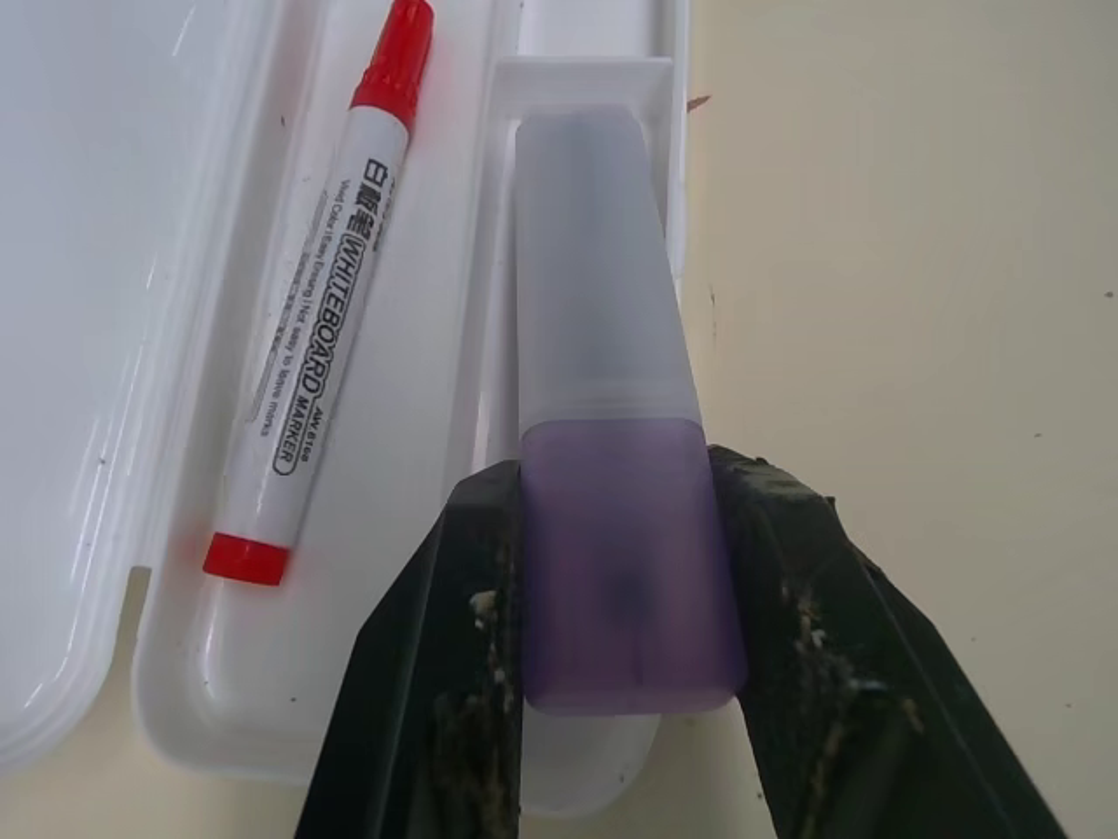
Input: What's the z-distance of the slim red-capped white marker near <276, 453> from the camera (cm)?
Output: 13.0
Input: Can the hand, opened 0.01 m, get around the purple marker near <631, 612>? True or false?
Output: false
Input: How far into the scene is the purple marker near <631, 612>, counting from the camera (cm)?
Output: 7.9
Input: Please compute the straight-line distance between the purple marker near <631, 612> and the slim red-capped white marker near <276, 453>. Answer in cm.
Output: 8.2
